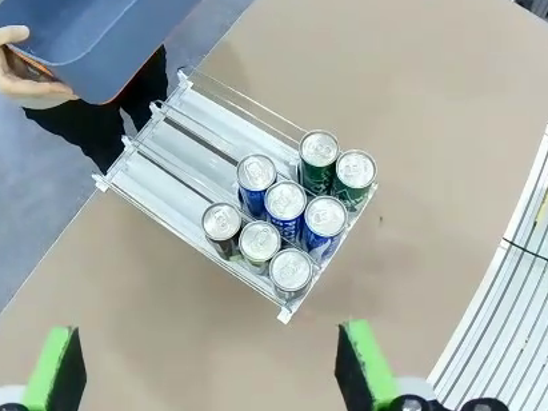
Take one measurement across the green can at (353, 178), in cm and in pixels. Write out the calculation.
Real size ~ 4.7 cm
Opposite edges: (336, 170), (370, 187)
Size in the image = sqrt((370 - 336)**2 + (187 - 170)**2) = 38 px
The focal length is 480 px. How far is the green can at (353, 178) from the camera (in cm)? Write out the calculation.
Depth = focal length * real size / size in the image = 480 * 4.7 / 38 = 59.4 cm
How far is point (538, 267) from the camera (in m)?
0.74
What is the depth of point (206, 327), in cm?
68.1
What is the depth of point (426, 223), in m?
0.69
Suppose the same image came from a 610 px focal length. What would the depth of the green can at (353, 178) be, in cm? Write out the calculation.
Depth = focal length * real size / size in the image = 610 * 4.7 / 38 = 75.4 cm
